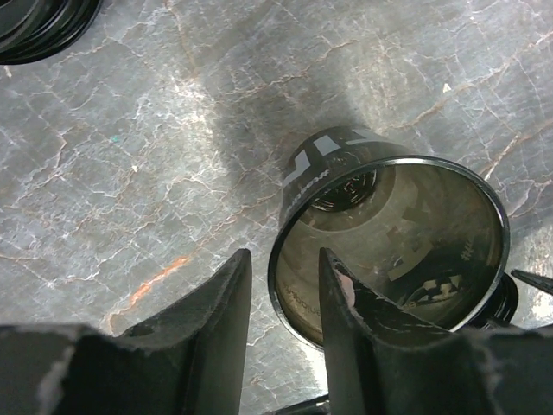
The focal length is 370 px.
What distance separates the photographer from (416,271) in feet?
0.553

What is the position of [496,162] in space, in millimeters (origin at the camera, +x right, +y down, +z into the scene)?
(133, -27, 220)

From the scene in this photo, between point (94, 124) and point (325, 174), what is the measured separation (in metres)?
0.134

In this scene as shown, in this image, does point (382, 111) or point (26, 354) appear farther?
point (382, 111)

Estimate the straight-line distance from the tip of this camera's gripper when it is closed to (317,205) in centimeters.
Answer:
7.9

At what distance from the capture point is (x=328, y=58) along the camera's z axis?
188 millimetres

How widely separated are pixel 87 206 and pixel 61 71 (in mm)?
73

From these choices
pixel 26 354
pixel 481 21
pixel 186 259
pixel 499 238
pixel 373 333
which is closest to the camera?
pixel 26 354

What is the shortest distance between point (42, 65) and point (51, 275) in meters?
0.126

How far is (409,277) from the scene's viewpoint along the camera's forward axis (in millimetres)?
170

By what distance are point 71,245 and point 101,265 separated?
0.83 inches

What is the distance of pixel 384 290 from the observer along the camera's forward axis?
174 mm

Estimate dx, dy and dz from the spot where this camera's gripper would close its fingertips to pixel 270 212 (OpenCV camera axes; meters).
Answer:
(-0.007, -0.016, 0.076)

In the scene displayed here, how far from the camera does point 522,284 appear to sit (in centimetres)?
26.5

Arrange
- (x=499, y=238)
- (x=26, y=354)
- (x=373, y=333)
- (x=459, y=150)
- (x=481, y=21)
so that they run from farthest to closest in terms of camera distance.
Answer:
(x=459, y=150), (x=481, y=21), (x=499, y=238), (x=373, y=333), (x=26, y=354)

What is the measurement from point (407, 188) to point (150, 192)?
0.464 feet

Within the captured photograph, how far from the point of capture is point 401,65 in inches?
7.54

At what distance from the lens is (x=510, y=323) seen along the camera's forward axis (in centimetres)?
25.4

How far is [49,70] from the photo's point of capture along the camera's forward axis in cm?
18.3

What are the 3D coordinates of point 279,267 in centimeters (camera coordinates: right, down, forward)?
(0.1, 2.3, 14.2)

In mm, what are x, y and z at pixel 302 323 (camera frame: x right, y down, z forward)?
(11, 46, 148)

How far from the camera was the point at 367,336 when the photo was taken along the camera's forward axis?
0.065m

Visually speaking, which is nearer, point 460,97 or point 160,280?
point 460,97

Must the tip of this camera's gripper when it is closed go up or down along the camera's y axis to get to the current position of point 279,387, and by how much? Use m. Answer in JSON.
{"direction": "down", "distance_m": 0.125}

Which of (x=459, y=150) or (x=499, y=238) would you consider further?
(x=459, y=150)

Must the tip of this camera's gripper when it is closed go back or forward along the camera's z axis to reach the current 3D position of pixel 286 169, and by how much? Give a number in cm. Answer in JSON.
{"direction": "forward", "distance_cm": 6.0}

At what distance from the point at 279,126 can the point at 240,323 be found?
0.412 ft
